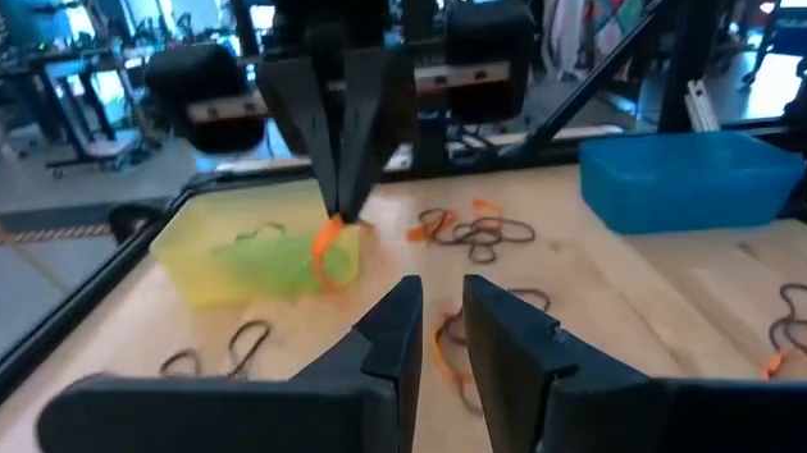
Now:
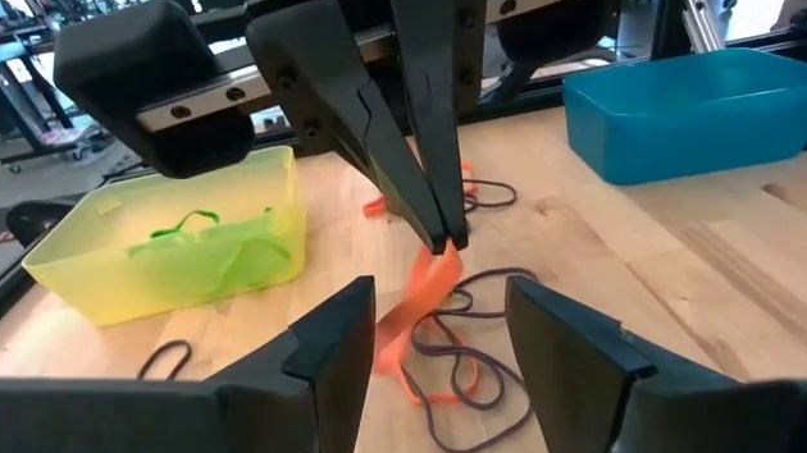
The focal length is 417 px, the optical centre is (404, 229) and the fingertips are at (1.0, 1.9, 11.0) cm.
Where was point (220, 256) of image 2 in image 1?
[294, 260]
